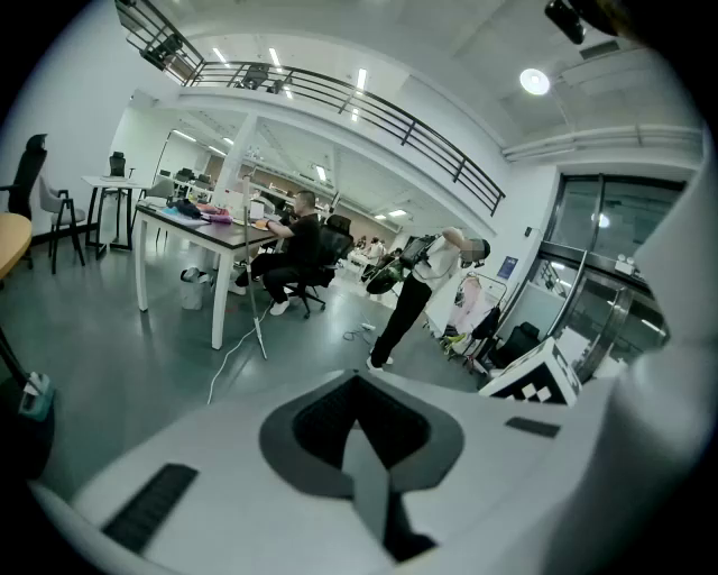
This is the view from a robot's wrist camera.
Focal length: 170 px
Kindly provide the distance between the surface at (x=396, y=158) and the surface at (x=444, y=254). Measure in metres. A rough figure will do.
2.1 m
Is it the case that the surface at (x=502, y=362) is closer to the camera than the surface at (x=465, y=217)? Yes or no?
yes
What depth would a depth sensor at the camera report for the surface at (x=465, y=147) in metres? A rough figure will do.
2.2 m
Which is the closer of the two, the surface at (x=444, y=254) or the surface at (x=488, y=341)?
the surface at (x=444, y=254)
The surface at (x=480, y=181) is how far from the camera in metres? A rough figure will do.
2.4 m
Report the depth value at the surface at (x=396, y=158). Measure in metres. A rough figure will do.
2.2 m
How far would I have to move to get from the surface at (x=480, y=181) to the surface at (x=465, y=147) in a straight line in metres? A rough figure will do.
0.7 m
